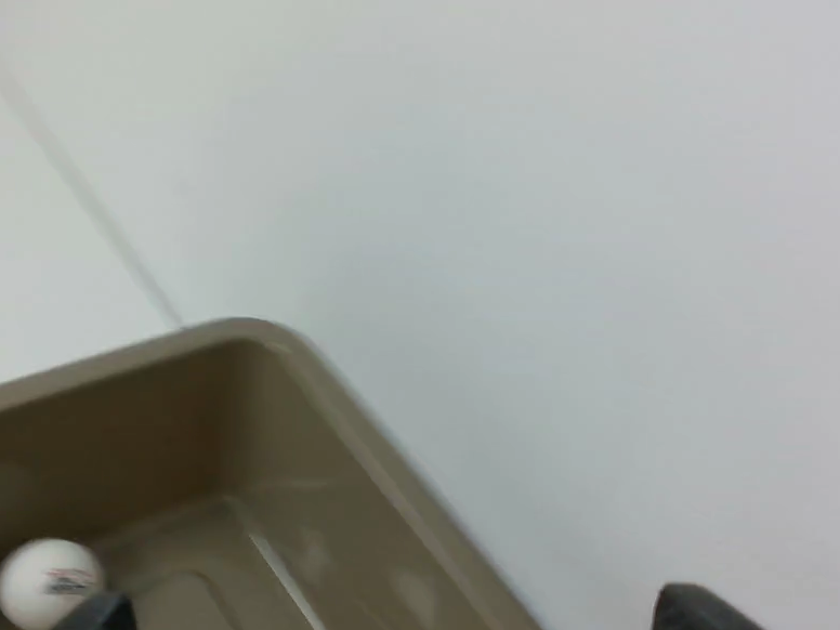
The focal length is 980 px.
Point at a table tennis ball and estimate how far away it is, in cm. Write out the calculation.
Location: (48, 572)
Edges: (2, 612), (87, 548)
Apparent span = √((87 - 2)² + (612 - 548)²) = 106 px
Actual span ≈ 4.3 cm
Depth = focal length · actual span / apparent span = 980 · 4.3 / 106 = 39.8 cm
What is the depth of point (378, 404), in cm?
40.9
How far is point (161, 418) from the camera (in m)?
0.452
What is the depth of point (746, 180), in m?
0.231
